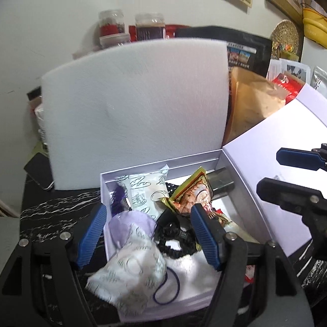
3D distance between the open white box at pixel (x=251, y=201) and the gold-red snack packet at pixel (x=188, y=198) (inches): 4.2
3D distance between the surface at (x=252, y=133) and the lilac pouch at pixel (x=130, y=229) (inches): 10.2
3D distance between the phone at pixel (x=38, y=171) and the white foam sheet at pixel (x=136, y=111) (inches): 11.5
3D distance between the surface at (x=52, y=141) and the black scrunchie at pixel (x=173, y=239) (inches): 10.9
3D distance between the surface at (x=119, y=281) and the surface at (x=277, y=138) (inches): 12.3
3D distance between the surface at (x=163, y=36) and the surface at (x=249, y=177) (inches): 11.9
